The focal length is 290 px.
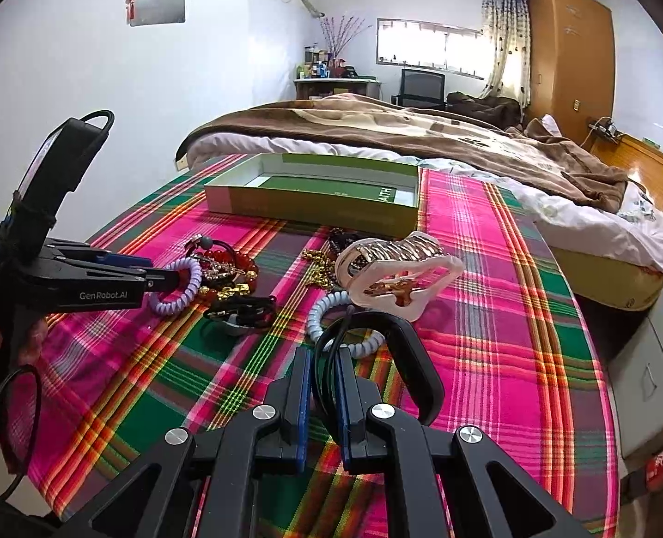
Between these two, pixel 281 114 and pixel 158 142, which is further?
pixel 158 142

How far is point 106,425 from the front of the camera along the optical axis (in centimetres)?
11.1

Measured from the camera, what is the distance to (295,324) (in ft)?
0.615

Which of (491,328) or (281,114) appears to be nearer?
(491,328)

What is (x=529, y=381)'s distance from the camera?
0.144 metres

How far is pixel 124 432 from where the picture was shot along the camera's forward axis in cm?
11.1

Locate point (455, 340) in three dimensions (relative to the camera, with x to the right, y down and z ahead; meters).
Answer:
(0.085, 0.047, 0.175)

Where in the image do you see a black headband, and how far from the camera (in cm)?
[407,349], 11.5 cm

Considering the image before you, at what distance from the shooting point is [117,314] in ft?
0.608

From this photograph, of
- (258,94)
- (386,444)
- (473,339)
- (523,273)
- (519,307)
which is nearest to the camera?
(386,444)

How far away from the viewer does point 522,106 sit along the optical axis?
1.854 meters

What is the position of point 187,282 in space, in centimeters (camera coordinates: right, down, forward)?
(-11.9, 1.0, 21.6)

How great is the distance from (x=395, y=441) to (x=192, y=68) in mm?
1958

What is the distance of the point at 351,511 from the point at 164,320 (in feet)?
0.586

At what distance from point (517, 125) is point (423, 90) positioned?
93.8 centimetres

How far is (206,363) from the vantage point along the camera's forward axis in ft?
0.521

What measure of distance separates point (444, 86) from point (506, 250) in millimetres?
2751

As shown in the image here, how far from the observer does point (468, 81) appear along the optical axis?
2.071 meters
